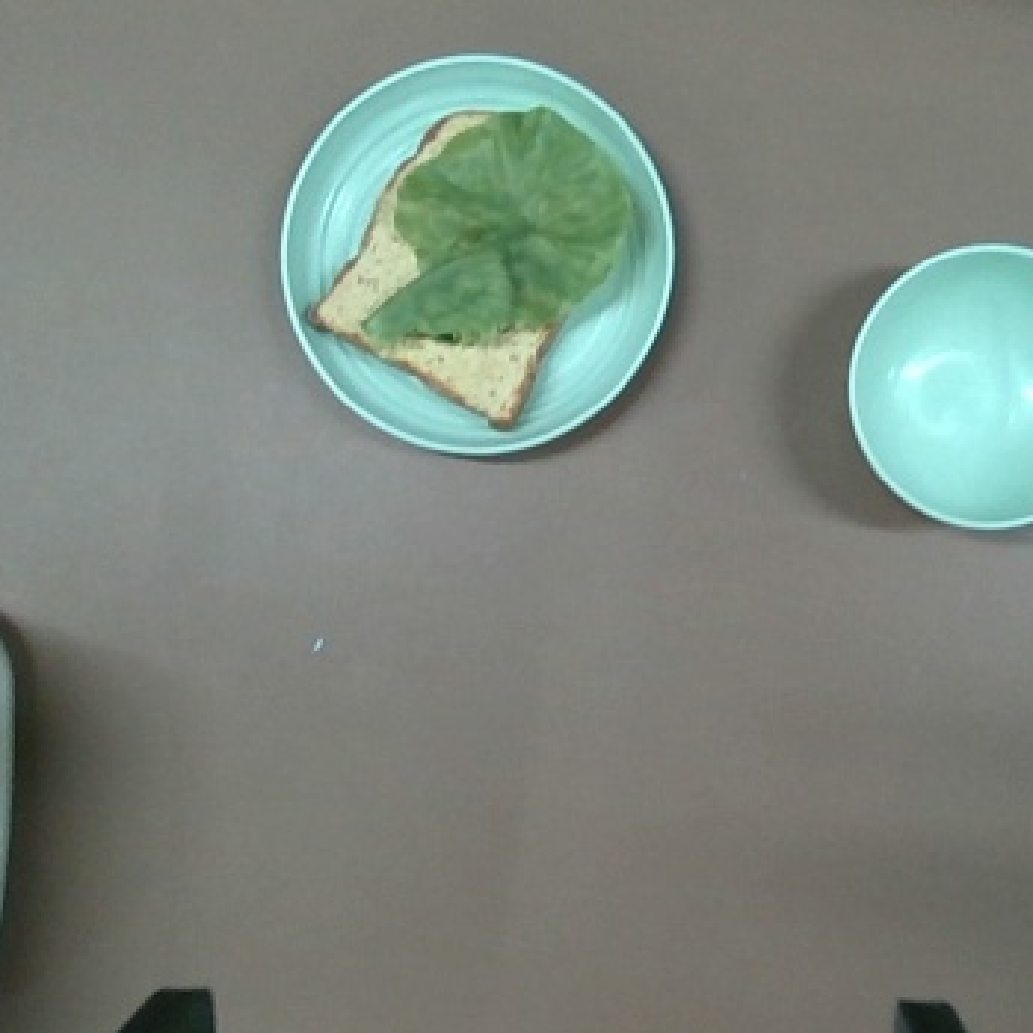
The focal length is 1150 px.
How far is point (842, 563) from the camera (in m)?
0.602
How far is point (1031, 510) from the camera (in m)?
0.566
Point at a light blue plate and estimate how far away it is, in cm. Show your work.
Location: (608, 335)
Edges: (478, 57), (478, 454)
Span in pixels = 454 - 57 = 397 px
Physical span ≈ 20.2 cm
Depth = focal length * physical span / span in pixels = 1150 * 20.2 / 397 = 58.5 cm
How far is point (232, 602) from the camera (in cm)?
60.9
